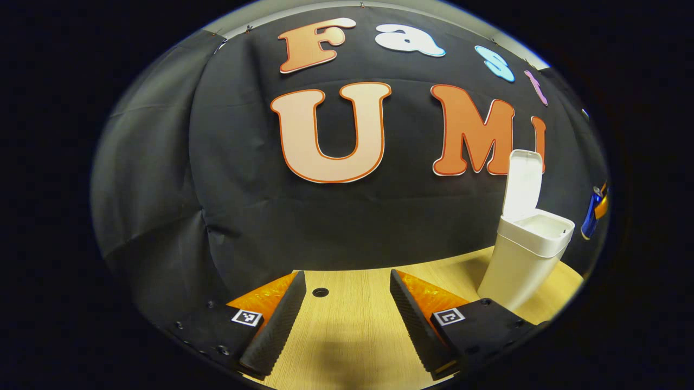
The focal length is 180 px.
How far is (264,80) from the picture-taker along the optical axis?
0.411 meters

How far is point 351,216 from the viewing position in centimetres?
54.1

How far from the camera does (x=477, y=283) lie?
1.382ft

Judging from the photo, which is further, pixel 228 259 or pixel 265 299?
pixel 228 259

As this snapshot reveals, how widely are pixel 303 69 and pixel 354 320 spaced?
2.912 ft

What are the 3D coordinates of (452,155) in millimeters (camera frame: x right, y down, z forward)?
(316, -145, 434)

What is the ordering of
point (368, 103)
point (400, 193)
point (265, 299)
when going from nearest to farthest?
1. point (265, 299)
2. point (368, 103)
3. point (400, 193)

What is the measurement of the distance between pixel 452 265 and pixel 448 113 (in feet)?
2.084

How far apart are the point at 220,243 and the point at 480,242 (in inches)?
39.70

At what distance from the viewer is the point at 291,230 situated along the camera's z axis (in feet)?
1.888

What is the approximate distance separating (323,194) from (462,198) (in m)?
0.461

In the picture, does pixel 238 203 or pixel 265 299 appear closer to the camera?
pixel 265 299

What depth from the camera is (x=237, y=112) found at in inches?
16.54

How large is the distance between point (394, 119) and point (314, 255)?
0.585 meters

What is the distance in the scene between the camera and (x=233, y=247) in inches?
19.18

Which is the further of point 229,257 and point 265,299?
point 229,257

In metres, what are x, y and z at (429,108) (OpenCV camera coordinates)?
(0.240, -0.297, 0.399)

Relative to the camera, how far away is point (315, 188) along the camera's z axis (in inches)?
20.19

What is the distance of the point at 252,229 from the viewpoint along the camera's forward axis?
53.1 cm

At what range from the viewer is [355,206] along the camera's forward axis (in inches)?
20.70

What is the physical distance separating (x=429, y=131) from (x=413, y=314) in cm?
50.0

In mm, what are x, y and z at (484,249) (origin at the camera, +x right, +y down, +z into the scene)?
(653, 275, 592)

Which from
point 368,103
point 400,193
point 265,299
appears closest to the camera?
point 265,299
